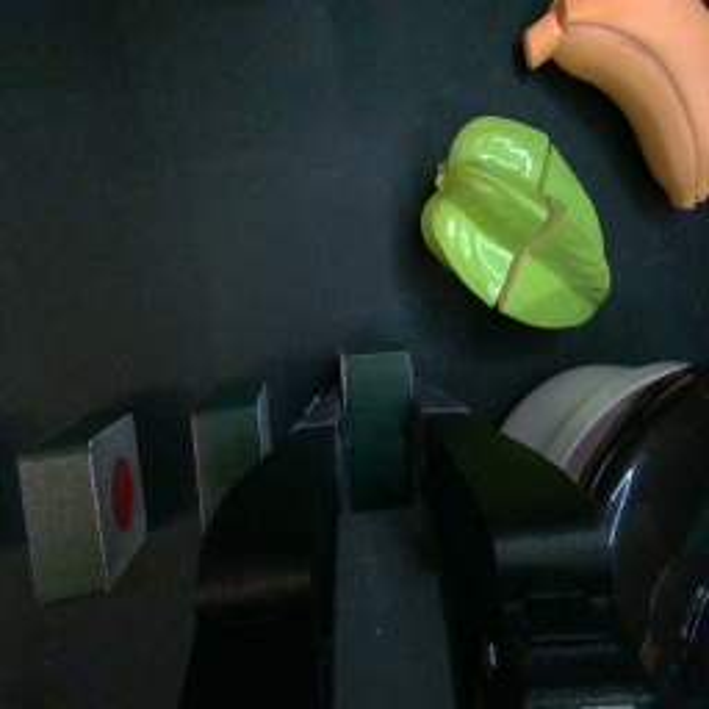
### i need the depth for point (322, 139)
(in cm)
About 17.9 cm

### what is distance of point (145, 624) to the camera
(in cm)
About 17.5 cm

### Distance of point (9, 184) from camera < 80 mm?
Nope

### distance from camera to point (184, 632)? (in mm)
About 176 mm

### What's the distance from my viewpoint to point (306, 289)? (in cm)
About 18.2 cm

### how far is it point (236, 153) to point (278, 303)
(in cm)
About 4.8 cm

